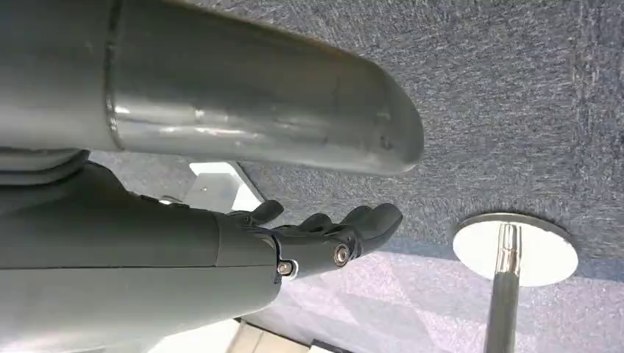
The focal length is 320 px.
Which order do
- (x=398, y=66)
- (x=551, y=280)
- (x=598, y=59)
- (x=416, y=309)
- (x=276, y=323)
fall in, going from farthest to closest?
(x=276, y=323) > (x=416, y=309) > (x=551, y=280) > (x=398, y=66) > (x=598, y=59)

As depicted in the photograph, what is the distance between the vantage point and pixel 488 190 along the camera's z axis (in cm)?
79.6

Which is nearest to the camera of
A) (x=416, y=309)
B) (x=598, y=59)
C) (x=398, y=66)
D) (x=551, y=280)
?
(x=598, y=59)

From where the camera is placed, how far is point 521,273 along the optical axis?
892 mm

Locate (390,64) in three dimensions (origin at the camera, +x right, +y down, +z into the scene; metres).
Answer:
(0.163, -0.240, 0.664)

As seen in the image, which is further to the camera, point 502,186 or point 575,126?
point 502,186

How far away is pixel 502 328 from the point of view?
2.402ft

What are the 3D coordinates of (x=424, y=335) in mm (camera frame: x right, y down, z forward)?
(591, 832, 1673)

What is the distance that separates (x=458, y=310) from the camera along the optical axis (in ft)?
4.362

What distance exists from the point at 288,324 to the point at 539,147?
2428 millimetres

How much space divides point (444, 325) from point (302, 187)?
998mm

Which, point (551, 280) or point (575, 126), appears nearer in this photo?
point (575, 126)

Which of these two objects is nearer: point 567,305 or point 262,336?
point 567,305

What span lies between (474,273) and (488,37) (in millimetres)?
811

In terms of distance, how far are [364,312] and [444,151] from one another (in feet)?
4.169

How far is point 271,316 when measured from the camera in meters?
2.637

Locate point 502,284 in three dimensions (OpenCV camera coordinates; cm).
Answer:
(48.9, 27.2, 81.3)

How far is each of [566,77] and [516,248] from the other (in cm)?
46.9

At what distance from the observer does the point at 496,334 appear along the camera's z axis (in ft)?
2.388

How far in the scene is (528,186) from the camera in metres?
0.739

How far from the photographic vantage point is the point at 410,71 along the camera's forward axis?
0.658 metres

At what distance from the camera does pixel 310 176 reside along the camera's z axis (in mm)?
1056

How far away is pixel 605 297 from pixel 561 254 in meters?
0.277
